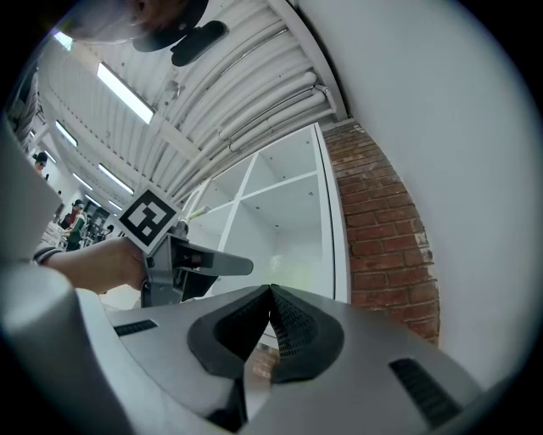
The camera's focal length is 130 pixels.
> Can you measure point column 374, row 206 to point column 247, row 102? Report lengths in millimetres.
1517 mm
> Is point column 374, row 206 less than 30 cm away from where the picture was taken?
No
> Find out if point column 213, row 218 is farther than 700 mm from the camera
No
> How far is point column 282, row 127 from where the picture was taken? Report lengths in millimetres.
1005 mm
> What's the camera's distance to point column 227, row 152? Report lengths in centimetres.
123.4 cm
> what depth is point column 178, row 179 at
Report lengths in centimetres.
169.0 cm
